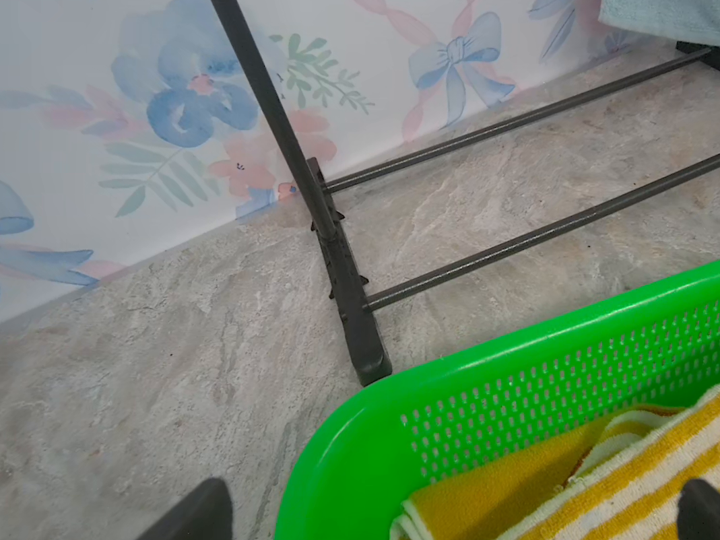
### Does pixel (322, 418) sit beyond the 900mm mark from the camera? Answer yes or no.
No

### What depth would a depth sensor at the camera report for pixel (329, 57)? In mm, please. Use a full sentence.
Along the camera's viewing axis, pixel (329, 57) is 535mm out.

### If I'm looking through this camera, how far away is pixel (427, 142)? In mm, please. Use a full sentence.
The z-distance from the camera to pixel (427, 142) is 590mm.

